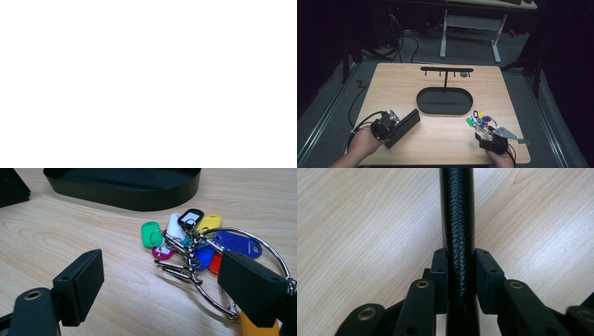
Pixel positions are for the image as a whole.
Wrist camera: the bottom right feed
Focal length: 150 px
Query: Depth to the case at pixel <457, 210>, please.
A) 9 cm
B) 7 cm
Result: A)
Query: What's the spatial distance between pixel <378, 265> and pixel <552, 201>?
A) 22 cm
B) 34 cm
C) 14 cm
Result: A)
Query: What is the distance between the camera and pixel <378, 265>?
A) 13 cm
B) 8 cm
C) 28 cm
D) 19 cm
Result: D)
